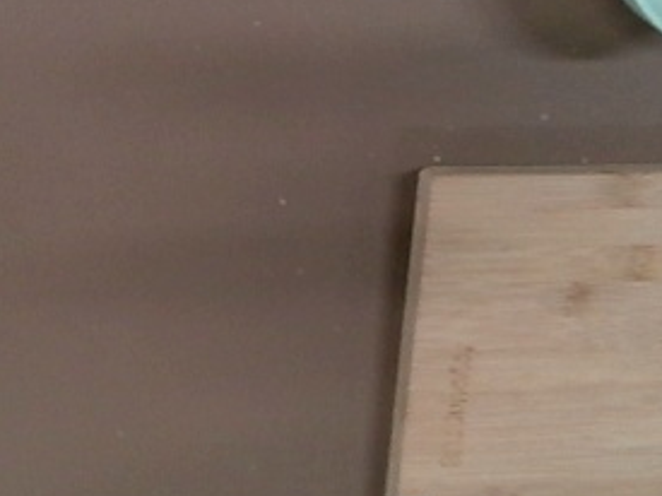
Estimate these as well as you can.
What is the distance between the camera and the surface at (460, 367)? 47.7 centimetres
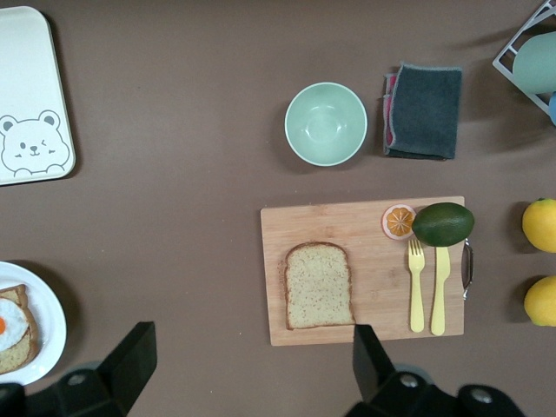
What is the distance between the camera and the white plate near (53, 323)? 57.0 centimetres
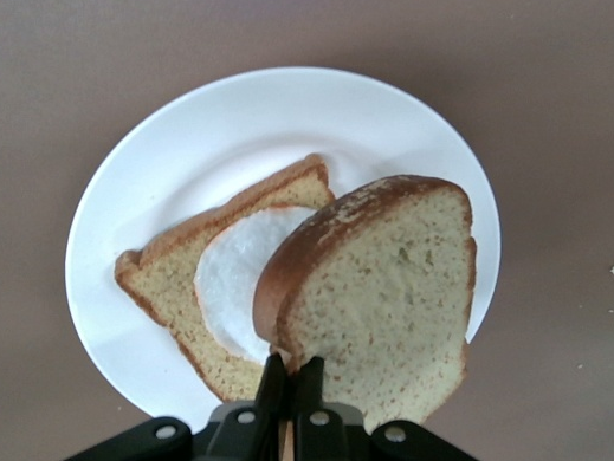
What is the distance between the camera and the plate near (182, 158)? 21.6 centimetres
